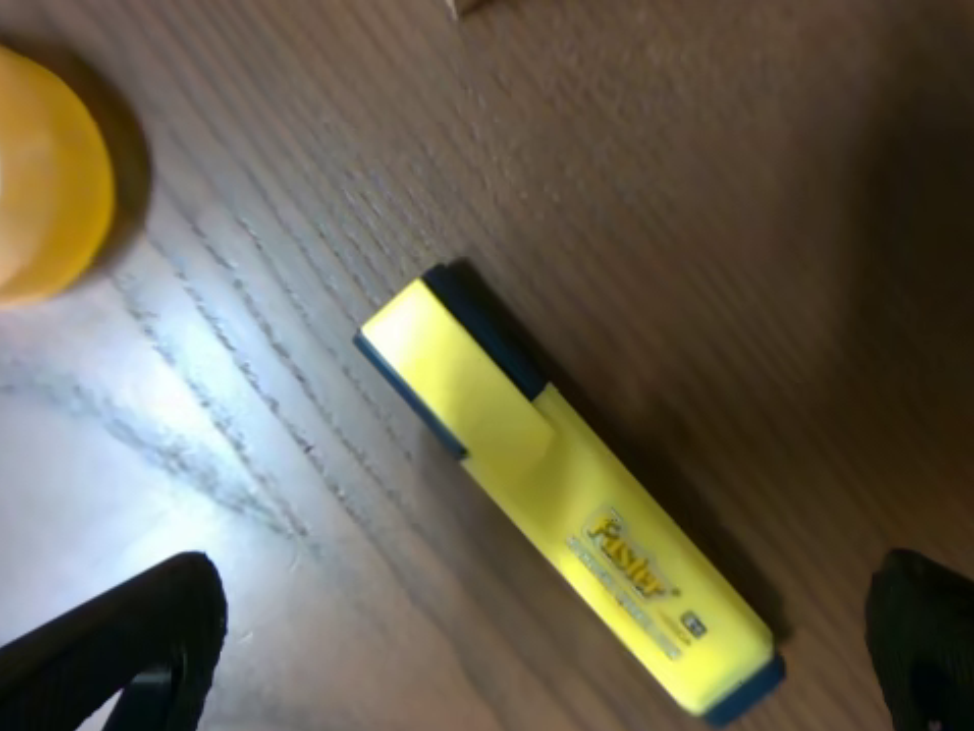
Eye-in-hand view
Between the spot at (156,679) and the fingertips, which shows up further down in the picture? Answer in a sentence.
The spot at (156,679) is further down in the picture.
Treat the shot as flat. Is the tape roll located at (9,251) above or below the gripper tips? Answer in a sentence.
The tape roll located at (9,251) appears above the gripper tips in the shot.
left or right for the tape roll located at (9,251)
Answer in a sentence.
To grasp the tape roll located at (9,251), the jaws have to slide left.
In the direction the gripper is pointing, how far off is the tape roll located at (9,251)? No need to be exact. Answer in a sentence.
Only counting the approach direction, the tape roll located at (9,251) is forward of the fingertip plane by 5 centimetres.
